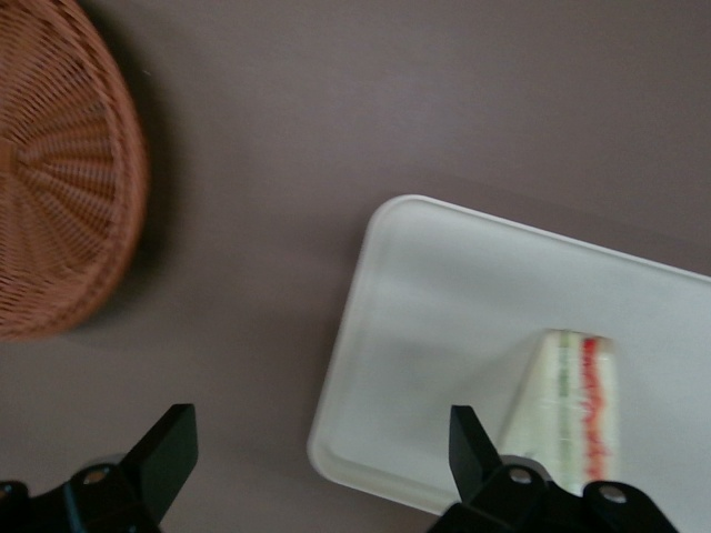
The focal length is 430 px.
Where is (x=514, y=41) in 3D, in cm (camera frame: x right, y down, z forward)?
(10.8, -15.9, 29.5)

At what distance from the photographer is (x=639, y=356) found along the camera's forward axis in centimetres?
33.4

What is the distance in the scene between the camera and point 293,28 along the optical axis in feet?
1.022

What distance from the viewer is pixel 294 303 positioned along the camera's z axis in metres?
0.362

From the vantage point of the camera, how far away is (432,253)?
0.336 m

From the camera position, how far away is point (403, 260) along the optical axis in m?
0.341

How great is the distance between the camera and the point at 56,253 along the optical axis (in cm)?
36.5

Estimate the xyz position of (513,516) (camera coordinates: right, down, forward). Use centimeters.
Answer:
(3.2, 5.0, 8.8)

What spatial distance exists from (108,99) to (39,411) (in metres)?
0.327

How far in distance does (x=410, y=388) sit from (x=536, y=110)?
9.31 inches

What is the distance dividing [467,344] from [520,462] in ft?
0.791

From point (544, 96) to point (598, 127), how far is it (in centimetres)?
4.3

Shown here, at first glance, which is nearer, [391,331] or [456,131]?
[456,131]

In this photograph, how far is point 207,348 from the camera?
38.4 centimetres

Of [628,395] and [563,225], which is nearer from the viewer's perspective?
[563,225]

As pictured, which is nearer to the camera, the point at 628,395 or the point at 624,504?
the point at 624,504

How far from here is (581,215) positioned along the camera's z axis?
31.6cm
